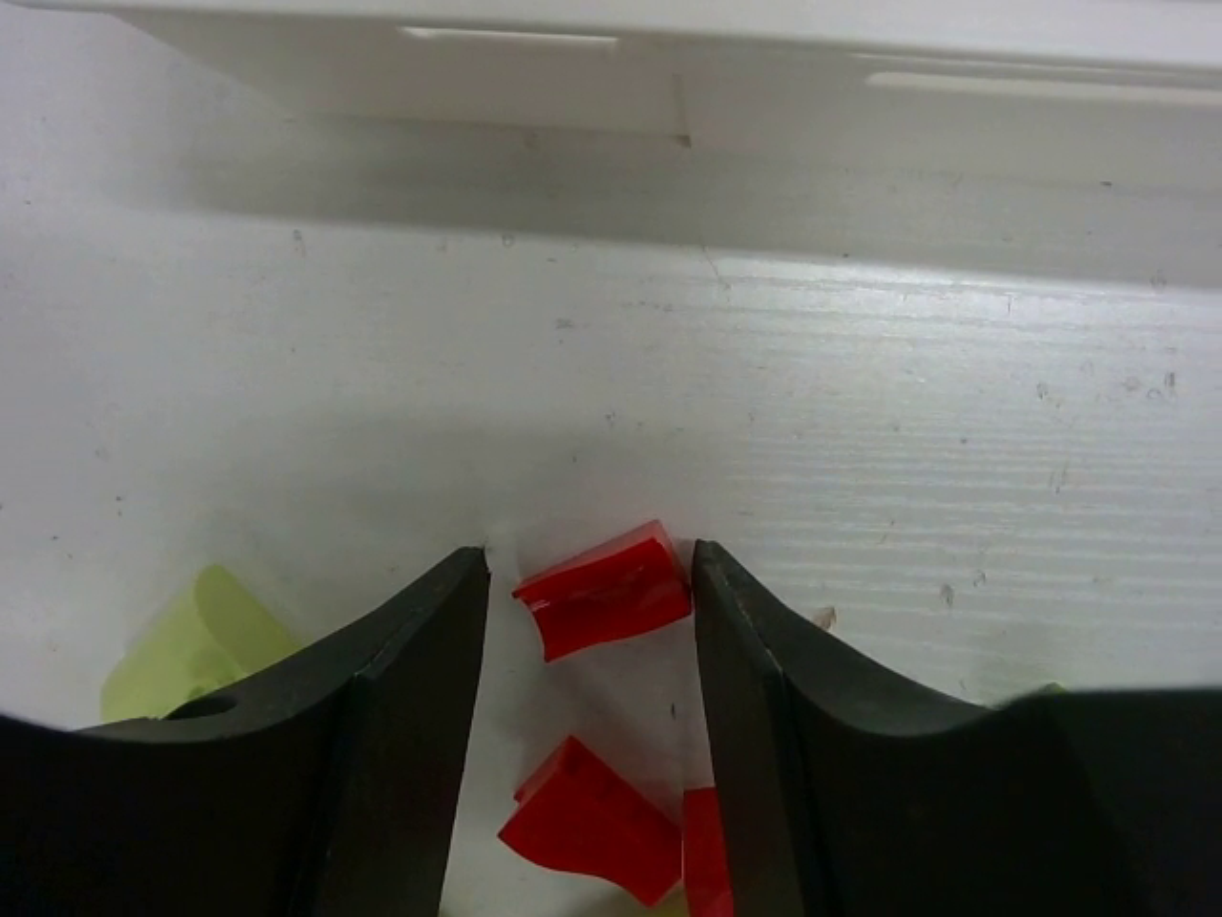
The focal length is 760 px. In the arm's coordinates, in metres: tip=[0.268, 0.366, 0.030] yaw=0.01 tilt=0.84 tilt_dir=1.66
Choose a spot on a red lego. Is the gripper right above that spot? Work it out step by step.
Red lego: pixel (602, 591)
Going straight down, the gripper lands at: (588, 561)
Error right in the picture ≈ 0.003 m
Error up in the picture ≈ -0.005 m
Picture right, in the arm's axes = (cos(yaw), sin(yaw)) = (cos(0.01), sin(0.01)) = (1.000, 0.010)
Picture up, in the arm's axes = (-sin(yaw), cos(yaw)) = (-0.010, 1.000)
Move = error right × picture right + error up × picture up = 0.003 × (1.000, 0.010) + (-0.005) × (-0.010, 1.000) = (0.003, -0.005) m
Goal = tip + move = (0.268, 0.366) + (0.003, -0.005) = (0.271, 0.361) m
Distance to move = √(0.003² + (-0.005)²) = 0.006 m
Lined up (within 0.02 m)? 0.006 < 0.02, so yes
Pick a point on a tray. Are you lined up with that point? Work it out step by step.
Tray: pixel (764, 56)
Going straight down, the gripper lands at: (588, 561)
Error right in the picture ≈ 0.030 m
Error up in the picture ≈ 0.070 m
Picture right, in the arm's axes = (cos(yaw), sin(yaw)) = (cos(0.01), sin(0.01)) = (1.000, 0.010)
Picture up, in the arm's axes = (-sin(yaw), cos(yaw)) = (-0.010, 1.000)
Move = error right × picture right + error up × picture up = 0.030 × (1.000, 0.010) + 0.070 × (-0.010, 1.000) = (0.029, 0.070) m
Goal = tip + move = (0.268, 0.366) + (0.029, 0.070) = (0.297, 0.436) m
Distance to move = √(0.029² + 0.070²) = 0.076 m
Lined up (within 0.02 m)? 0.076 ≥ 0.02, so no
